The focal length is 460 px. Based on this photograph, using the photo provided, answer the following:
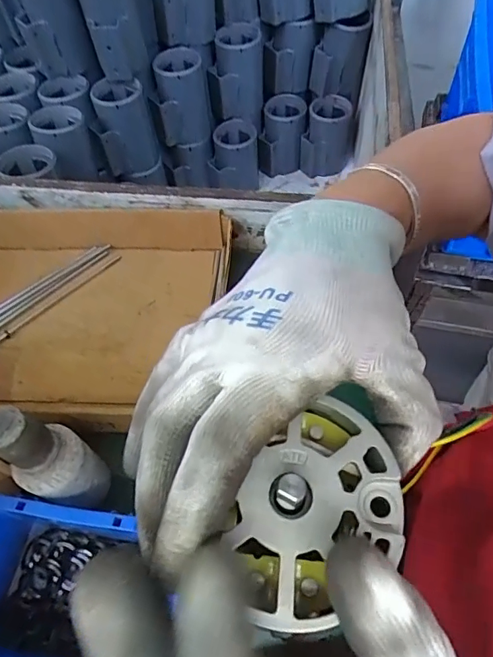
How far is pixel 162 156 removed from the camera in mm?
842

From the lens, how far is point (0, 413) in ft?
0.98

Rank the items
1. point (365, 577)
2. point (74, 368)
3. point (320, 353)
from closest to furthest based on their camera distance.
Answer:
1. point (365, 577)
2. point (320, 353)
3. point (74, 368)

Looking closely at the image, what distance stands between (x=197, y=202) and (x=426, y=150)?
0.27m

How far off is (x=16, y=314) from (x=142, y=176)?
1.266 feet

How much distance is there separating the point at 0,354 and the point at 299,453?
421 mm

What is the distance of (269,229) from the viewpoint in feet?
0.73

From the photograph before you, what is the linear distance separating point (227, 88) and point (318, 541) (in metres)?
0.82

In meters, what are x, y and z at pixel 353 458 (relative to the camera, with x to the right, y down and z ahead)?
(0.039, 0.047, 0.168)

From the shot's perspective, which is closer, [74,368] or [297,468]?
[297,468]

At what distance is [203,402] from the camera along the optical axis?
166 millimetres

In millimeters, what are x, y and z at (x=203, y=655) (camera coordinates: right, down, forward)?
(-11, 86, 121)

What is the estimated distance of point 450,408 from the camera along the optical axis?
1.05 m

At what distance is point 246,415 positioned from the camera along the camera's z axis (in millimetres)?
151

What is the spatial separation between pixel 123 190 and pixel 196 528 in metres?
0.45

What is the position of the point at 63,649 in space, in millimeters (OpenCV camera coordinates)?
(-139, 244, 351)

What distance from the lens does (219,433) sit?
0.15 metres

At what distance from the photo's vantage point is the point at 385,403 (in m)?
0.18

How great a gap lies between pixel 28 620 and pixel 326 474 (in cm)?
33.5

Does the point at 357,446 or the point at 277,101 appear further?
the point at 277,101

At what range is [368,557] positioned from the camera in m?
0.13

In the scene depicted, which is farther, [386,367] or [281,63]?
[281,63]

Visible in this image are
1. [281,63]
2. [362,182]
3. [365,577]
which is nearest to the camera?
[365,577]
